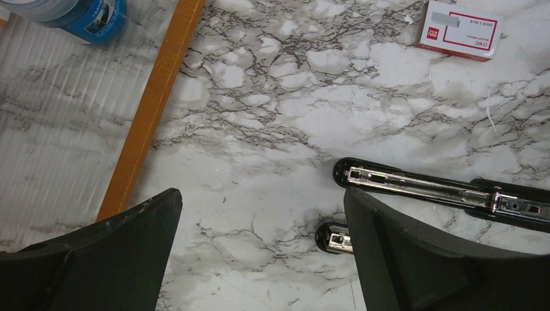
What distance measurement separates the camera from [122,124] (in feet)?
0.876

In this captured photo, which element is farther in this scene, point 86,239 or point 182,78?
point 182,78

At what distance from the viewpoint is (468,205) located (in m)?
0.243

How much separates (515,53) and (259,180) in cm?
26.7

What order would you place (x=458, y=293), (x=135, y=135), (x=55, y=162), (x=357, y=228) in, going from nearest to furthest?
(x=458, y=293), (x=357, y=228), (x=135, y=135), (x=55, y=162)

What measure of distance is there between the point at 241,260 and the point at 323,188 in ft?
0.349

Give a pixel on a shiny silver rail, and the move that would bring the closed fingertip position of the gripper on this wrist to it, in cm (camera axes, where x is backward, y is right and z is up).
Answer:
(421, 188), offset (-9.2, 13.2, -0.7)

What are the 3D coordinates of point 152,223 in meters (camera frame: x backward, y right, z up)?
(-0.111, -0.050, -0.026)

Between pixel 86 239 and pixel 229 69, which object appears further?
pixel 229 69

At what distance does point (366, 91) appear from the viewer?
0.863ft

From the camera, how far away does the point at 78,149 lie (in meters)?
0.269

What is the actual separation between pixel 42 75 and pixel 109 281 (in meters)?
0.278

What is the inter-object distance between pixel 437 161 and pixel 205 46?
0.245 meters

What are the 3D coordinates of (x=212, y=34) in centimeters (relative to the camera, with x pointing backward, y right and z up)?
(-26.2, -6.1, 11.6)

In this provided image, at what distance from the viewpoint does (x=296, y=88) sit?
0.264 m

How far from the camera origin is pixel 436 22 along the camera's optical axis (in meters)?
0.248

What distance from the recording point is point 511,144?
0.264 meters

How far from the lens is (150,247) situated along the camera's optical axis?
4.31 inches
